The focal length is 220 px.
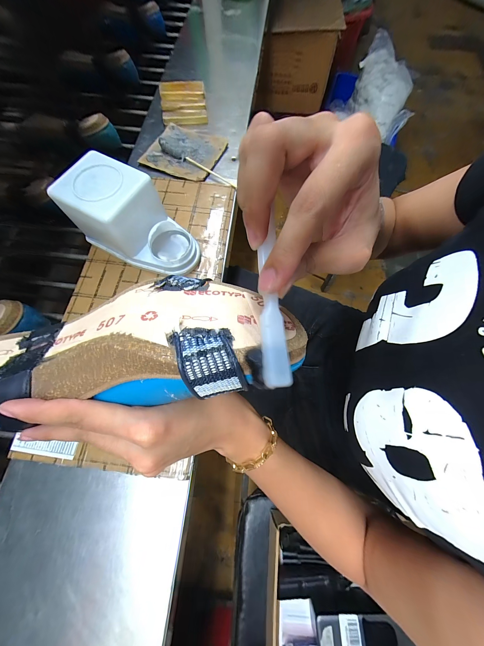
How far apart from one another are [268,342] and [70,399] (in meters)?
0.128

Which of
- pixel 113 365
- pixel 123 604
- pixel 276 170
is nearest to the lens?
pixel 276 170

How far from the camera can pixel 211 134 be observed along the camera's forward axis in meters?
0.491

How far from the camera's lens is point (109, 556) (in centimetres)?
26.1

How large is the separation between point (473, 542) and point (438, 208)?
29.8 cm

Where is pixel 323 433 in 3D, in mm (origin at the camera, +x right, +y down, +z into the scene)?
(124, 168, 337)

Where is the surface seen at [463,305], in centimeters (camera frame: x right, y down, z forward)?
(16.0, -1.3, 16.0)

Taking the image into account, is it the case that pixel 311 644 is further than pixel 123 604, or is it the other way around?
pixel 311 644

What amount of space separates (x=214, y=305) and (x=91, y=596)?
362 millimetres

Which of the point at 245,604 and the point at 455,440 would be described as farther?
the point at 245,604

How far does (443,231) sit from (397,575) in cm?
33.2

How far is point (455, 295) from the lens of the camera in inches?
6.59

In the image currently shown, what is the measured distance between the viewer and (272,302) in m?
0.117

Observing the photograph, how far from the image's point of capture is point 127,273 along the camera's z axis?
1.213 ft

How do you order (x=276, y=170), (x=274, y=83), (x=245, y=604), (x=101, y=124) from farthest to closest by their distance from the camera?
1. (x=274, y=83)
2. (x=101, y=124)
3. (x=245, y=604)
4. (x=276, y=170)

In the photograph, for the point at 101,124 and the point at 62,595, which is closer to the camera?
the point at 62,595

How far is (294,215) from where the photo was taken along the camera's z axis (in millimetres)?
107

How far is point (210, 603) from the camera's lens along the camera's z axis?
790mm

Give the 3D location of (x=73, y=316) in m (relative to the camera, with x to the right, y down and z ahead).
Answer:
(-0.263, -0.010, 0.345)

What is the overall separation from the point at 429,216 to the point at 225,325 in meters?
0.287

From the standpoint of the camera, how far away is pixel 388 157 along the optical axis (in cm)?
76.3

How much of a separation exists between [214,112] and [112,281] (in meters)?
0.465

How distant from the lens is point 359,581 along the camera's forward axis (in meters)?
0.211
